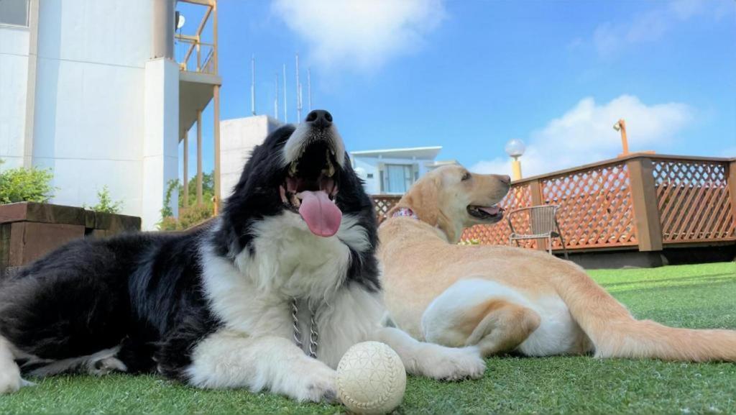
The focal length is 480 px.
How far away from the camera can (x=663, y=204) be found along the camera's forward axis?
1073 centimetres

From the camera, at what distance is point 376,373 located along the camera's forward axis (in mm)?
1461

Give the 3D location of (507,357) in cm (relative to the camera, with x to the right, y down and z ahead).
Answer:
(70, 75, 240)

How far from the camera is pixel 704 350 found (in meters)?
1.86

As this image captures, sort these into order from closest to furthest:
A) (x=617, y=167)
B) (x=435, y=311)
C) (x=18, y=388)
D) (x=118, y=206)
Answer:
(x=18, y=388) → (x=435, y=311) → (x=617, y=167) → (x=118, y=206)

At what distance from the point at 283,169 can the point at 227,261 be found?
1.64 ft

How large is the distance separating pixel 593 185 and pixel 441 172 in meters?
8.33

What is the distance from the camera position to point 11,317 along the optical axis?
7.15 feet

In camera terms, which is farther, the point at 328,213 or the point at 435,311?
the point at 435,311

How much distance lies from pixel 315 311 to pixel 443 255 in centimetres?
127

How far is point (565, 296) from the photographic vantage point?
7.82 ft

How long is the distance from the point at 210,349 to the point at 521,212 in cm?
1311

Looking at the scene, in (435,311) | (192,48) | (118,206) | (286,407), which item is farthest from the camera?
(192,48)

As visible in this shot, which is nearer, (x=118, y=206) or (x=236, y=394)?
(x=236, y=394)

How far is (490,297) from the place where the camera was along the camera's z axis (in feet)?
8.04

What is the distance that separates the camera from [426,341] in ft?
8.98

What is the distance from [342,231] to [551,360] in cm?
116

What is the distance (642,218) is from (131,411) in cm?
1093

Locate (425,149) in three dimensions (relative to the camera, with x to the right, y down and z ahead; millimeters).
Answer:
(4196, -4275, 35062)

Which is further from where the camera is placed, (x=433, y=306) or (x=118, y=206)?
(x=118, y=206)

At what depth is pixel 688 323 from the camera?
3.23 meters

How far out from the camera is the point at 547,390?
165 cm

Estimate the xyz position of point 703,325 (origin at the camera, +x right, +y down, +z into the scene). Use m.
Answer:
(2.19, 0.77, 3.11)
